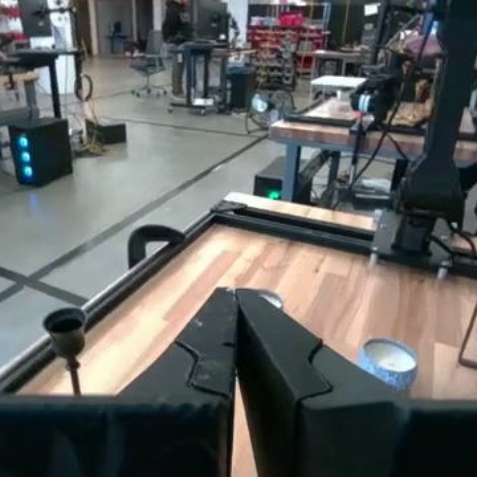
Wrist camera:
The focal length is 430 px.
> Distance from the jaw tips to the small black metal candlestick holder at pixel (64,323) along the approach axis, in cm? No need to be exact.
Roughly 19 cm.
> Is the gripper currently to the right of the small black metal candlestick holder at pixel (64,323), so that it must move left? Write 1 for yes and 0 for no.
1
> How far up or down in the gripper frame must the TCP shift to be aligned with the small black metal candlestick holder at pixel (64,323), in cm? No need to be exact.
Down: 11 cm.
